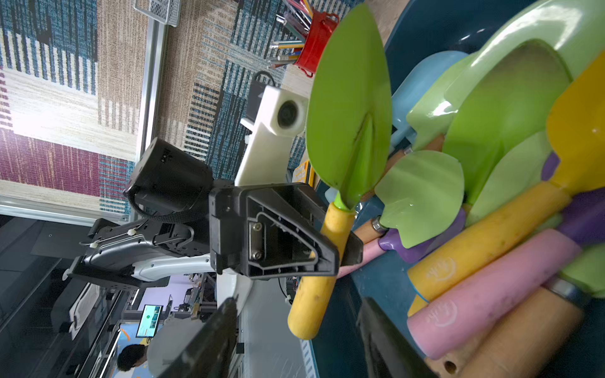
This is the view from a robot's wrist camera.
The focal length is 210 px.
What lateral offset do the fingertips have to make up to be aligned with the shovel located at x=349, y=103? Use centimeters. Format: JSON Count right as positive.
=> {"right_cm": 2.7}
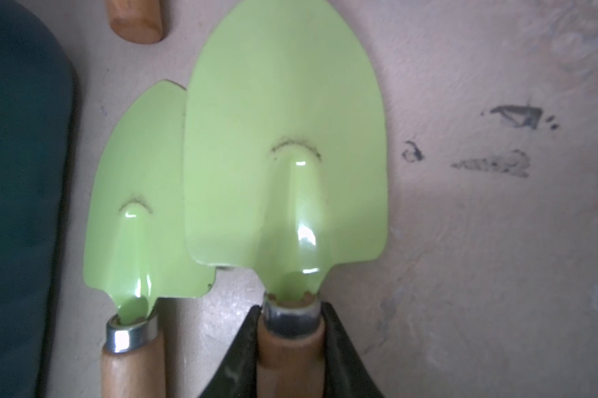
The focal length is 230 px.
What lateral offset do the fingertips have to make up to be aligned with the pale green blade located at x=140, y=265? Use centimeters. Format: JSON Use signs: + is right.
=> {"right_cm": -6.6}
